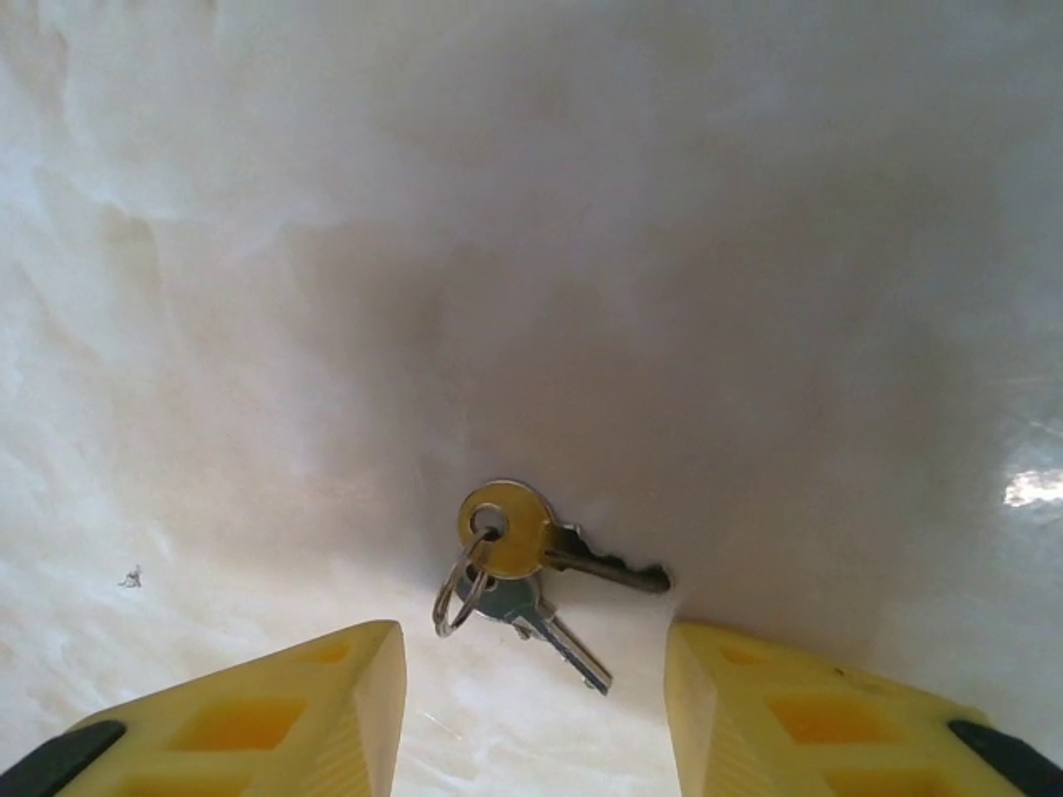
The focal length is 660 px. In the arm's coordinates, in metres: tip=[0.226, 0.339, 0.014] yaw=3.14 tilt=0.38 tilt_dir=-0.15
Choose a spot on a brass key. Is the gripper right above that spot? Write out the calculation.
Brass key: at (507, 528)
Spot straight below the gripper: (548, 629)
Offset right in the picture ≈ -0.006 m
Offset up in the picture ≈ 0.017 m
Picture right, in the arm's axes = (cos(yaw), sin(yaw)) = (cos(3.14), sin(3.14)) = (-1.000, 0.002)
Picture up, in the arm's axes = (-sin(yaw), cos(yaw)) = (-0.002, -1.000)
Move = offset right × picture right + offset up × picture up = -0.006 × (-1.000, 0.002) + 0.017 × (-0.002, -1.000) = (0.006, -0.017) m
Goal = tip + move = (0.226, 0.339) + (0.006, -0.017) = (0.232, 0.322) m
Length of the move = √(0.006² + (-0.017)²) = 0.018 m
Lined up (within 0.02 m)? 0.018 < 0.02, so yes
